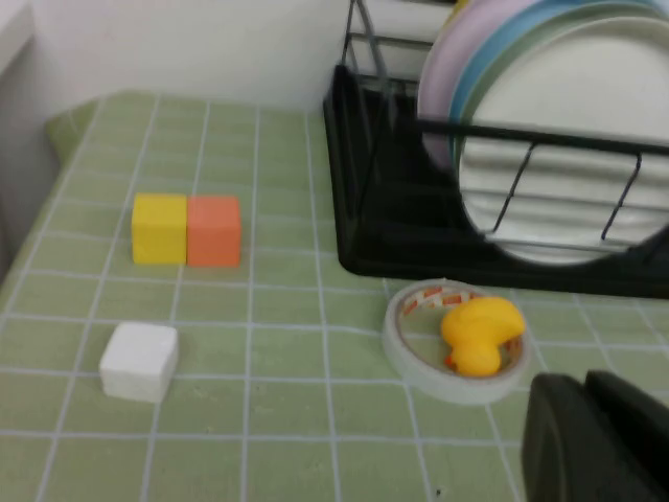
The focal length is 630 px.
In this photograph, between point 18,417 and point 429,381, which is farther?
point 429,381

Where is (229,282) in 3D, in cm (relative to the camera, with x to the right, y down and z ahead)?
(-7.3, 1.7, 45.3)

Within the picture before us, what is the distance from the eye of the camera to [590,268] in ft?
1.619

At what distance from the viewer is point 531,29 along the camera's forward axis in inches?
17.23

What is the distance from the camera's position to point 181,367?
0.386 metres

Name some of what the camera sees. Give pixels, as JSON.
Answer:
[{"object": "plate", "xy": [570, 157]}]

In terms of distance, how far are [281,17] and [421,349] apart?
0.393 metres

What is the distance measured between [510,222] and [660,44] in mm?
157

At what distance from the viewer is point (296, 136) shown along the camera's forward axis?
25.52 inches

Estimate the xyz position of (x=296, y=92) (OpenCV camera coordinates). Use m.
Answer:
(-0.038, -0.184, 0.694)

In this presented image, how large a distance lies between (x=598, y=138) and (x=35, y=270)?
386mm

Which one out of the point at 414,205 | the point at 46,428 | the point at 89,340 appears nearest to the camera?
the point at 46,428

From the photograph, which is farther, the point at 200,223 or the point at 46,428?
the point at 200,223

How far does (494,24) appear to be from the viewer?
0.475 meters

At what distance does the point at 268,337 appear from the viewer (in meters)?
0.416

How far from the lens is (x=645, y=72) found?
1.480 feet

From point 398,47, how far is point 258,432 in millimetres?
471

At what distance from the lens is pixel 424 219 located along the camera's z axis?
52.6cm
